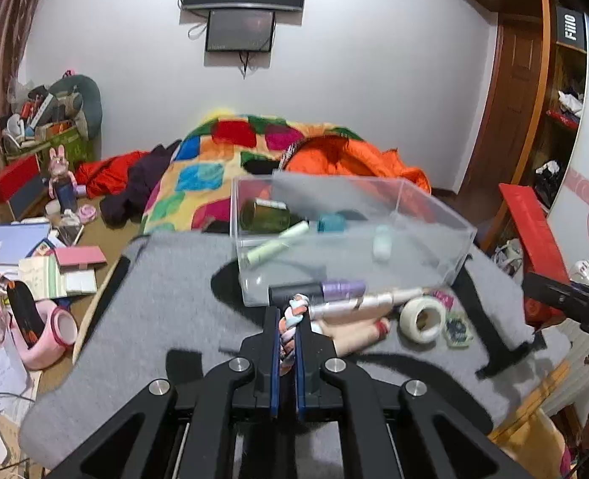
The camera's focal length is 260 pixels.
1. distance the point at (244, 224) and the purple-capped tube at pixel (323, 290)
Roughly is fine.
140 mm
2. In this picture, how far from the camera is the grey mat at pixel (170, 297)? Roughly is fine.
226 mm
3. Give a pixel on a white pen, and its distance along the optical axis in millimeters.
(369, 303), 209 mm
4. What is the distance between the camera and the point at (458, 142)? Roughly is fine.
1958 mm
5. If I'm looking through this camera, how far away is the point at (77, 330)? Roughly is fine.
393 mm
